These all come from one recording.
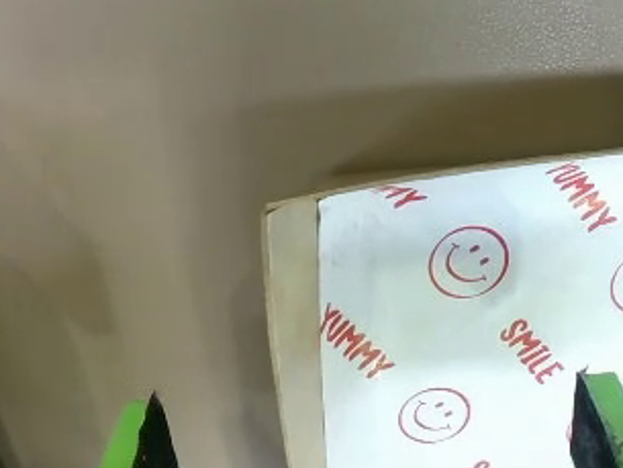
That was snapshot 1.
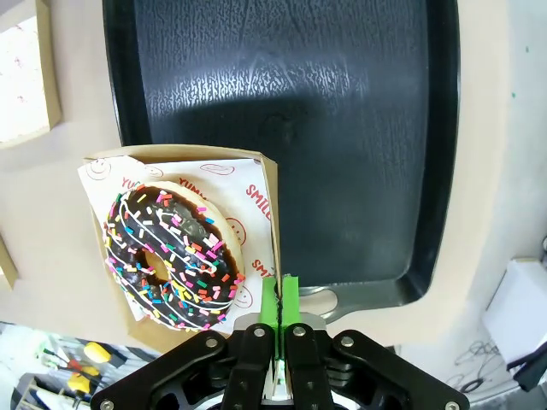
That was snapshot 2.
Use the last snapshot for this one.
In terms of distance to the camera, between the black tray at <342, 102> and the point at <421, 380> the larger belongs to the black tray at <342, 102>.
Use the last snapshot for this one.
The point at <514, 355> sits 1174 millimetres from the camera.
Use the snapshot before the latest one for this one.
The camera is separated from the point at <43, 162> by 153 millimetres.
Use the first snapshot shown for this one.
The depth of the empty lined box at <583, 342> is 171 millimetres.
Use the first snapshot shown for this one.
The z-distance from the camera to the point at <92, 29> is 142 millimetres.
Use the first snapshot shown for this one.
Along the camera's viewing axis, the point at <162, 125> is 151 millimetres out.
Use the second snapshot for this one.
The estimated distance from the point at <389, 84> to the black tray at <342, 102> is 44 millimetres.
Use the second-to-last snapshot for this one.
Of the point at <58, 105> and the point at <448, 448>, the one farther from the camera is the point at <448, 448>.
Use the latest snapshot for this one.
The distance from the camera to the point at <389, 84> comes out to 233 millimetres.
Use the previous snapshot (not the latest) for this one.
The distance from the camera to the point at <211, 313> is 170 millimetres.
